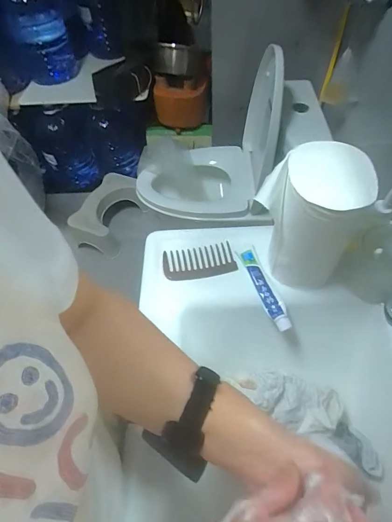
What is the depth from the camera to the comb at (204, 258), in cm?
55.9
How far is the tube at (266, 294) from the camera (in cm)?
52.3
